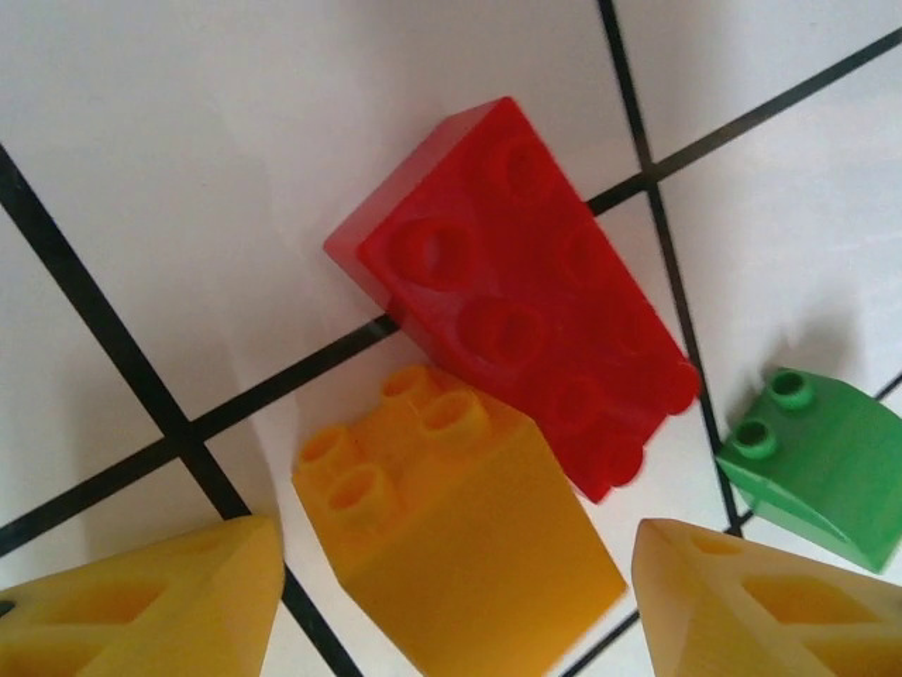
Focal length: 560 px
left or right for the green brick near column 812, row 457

Confirmed: right.

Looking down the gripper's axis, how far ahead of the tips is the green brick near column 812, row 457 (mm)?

Estimated 35 mm.

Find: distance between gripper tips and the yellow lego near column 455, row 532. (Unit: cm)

2.3 cm.

